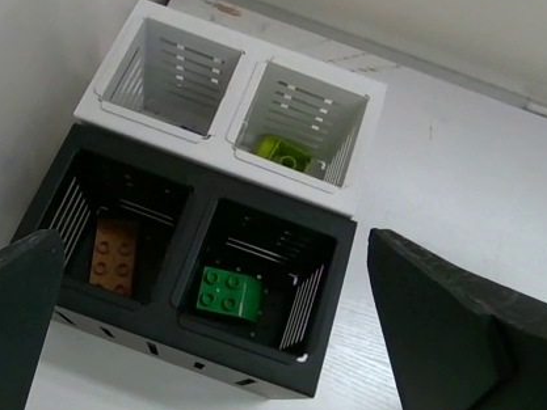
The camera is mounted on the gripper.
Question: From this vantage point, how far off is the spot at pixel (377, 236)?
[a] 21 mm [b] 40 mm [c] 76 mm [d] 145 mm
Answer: [d] 145 mm

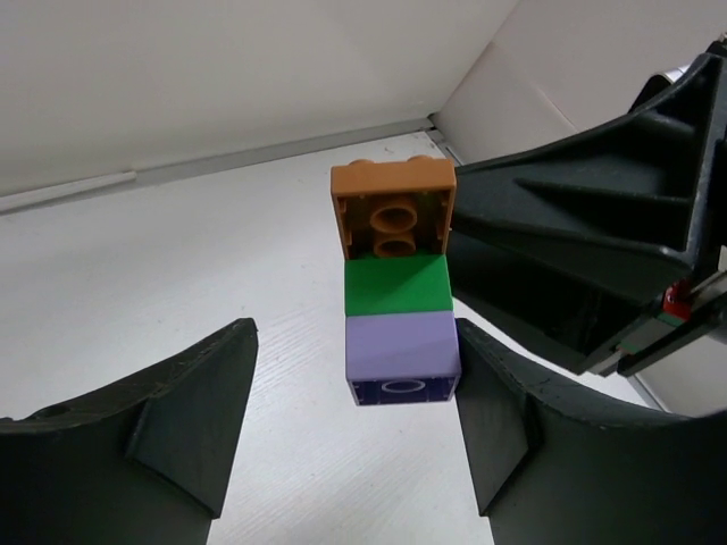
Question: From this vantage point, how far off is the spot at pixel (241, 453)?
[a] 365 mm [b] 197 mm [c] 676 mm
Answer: [a] 365 mm

